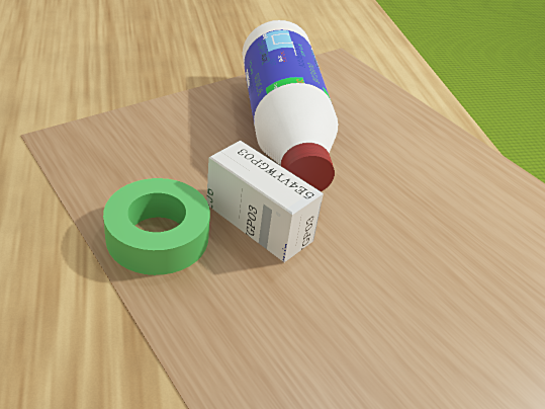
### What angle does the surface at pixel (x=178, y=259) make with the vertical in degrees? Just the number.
0

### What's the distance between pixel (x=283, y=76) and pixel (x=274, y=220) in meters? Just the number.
0.111

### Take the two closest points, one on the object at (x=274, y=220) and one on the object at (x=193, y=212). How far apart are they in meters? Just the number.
0.010

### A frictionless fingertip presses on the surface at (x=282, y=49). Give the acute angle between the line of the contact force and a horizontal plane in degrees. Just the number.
81

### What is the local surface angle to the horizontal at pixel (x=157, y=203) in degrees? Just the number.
90

